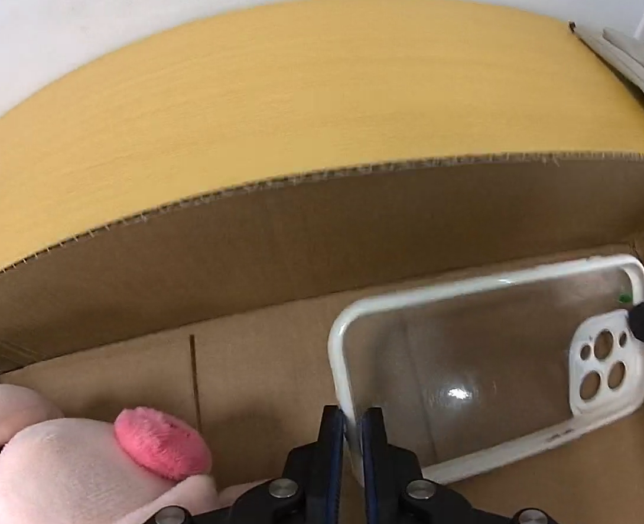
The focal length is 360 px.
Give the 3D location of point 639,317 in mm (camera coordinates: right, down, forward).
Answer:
(148, 19, 120)

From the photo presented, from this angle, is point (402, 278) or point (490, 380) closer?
point (490, 380)

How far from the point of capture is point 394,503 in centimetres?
6.6

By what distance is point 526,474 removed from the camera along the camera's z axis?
0.138 m

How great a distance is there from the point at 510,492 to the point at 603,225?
0.537 ft

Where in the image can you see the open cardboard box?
(291, 243)

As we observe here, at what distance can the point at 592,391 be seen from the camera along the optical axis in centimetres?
14.3

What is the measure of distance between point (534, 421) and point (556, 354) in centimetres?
3.9

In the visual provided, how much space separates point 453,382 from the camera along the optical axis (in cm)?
16.6

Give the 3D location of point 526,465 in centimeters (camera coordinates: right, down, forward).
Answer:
(10.4, 10.0, 14.1)

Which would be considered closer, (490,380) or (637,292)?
(637,292)

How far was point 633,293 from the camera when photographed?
0.126 metres

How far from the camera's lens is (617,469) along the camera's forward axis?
13.3cm

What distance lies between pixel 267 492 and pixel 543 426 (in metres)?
0.152

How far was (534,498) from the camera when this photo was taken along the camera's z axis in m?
0.131

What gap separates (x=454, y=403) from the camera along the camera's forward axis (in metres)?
0.161

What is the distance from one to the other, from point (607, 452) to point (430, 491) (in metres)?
0.168

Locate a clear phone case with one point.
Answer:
(468, 361)

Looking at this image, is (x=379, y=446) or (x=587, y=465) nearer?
(x=379, y=446)
